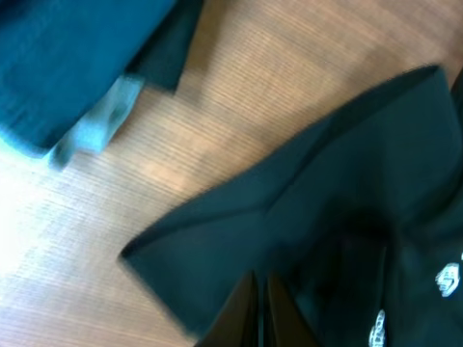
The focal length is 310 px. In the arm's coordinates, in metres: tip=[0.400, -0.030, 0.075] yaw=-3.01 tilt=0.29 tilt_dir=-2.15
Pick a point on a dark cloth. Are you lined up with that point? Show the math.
Dark cloth: at (361, 210)
Spot straight below the gripper: (232, 199)
Gap right in the picture ~ 0.079 m
Gap up in the picture ~ -0.011 m
Picture right, in the arm's axes = (cos(yaw), sin(yaw)) = (cos(-3.01), sin(-3.01)) = (-0.991, -0.131)
Picture up, in the arm's axes = (-sin(yaw), cos(yaw)) = (0.131, -0.991)
Move = gap right * picture right + gap up * picture up = 0.079 * (-0.991, -0.131) + (-0.011) * (0.131, -0.991) = (-0.080, 0.001) m
New position = tip + move = (0.400, -0.030) + (-0.080, 0.001) = (0.320, -0.029) m
Distance to move = sqrt((-0.080)**2 + 0.001**2) = 0.080 m
Lined up (within 0.02 m)? 0.080 >= 0.02, so no
